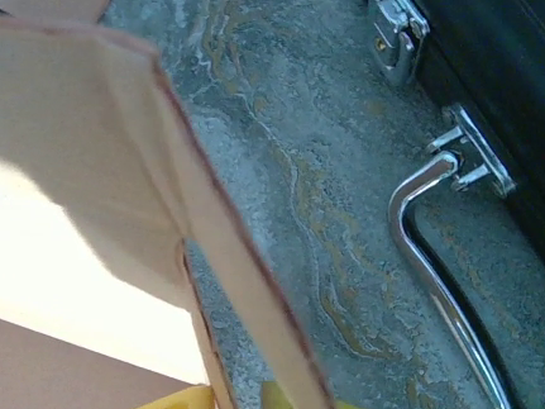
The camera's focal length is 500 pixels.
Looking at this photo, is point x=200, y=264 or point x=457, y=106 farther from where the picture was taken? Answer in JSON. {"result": "point x=200, y=264"}
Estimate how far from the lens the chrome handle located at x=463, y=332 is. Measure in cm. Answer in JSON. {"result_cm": 17}
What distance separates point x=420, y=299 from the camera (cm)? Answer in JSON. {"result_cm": 19}
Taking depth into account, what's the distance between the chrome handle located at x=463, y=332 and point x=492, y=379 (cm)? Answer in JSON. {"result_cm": 2}
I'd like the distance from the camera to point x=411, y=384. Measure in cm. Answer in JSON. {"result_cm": 18}
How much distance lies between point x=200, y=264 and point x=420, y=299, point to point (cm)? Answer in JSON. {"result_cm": 9}
